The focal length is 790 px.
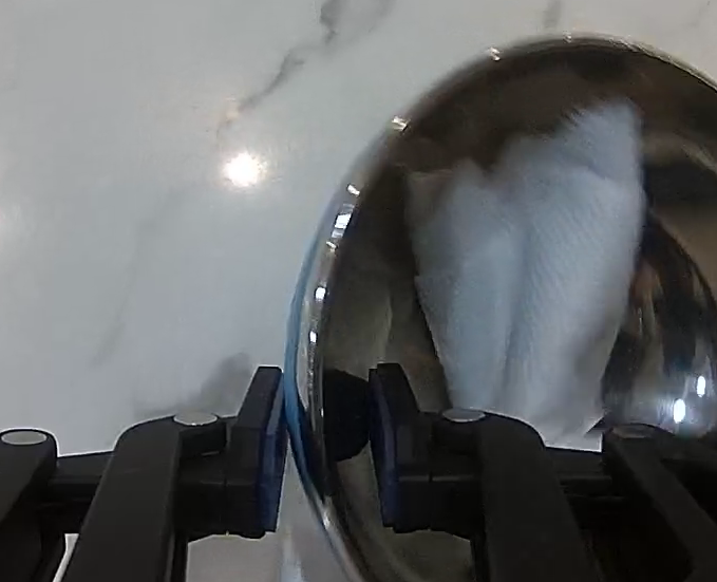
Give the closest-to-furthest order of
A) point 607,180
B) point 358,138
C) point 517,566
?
1. point 517,566
2. point 607,180
3. point 358,138

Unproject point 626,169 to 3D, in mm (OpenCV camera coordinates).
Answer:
(55, -24, 155)

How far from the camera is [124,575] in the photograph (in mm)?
69

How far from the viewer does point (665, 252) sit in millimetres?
170

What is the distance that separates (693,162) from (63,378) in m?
0.174

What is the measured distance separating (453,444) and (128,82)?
198mm

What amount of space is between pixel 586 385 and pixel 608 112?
0.186 feet

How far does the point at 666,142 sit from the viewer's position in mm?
164

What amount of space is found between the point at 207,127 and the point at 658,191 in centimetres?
14.7

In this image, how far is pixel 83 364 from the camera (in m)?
0.214

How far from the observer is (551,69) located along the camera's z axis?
0.501 ft

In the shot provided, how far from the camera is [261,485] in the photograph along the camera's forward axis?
0.105m

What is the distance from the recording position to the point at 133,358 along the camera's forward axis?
0.216 meters

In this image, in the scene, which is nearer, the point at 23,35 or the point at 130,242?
the point at 130,242

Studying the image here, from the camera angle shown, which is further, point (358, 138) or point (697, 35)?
point (697, 35)

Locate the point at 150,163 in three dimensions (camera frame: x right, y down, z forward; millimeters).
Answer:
(-67, -40, 245)

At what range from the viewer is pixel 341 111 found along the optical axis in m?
0.257

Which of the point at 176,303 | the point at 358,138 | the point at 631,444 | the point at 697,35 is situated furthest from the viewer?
the point at 697,35

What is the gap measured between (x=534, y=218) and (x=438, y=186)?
0.068ft

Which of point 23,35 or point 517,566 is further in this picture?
point 23,35

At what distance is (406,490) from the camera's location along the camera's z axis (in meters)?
0.102

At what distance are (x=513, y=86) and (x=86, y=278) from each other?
5.46 inches

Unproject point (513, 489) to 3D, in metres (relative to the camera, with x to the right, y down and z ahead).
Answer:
(0.018, 0.023, 0.088)
